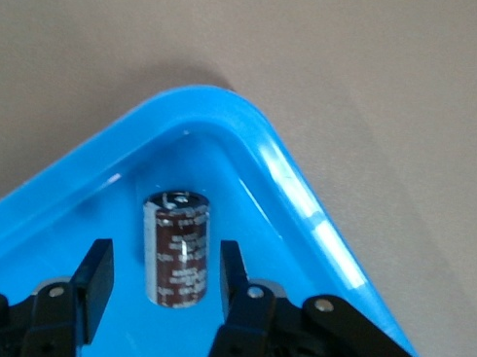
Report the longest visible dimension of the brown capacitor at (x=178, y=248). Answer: 2.0 in
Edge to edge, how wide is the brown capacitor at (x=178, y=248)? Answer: 1.1 in
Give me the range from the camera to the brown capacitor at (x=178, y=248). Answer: 6.3 in
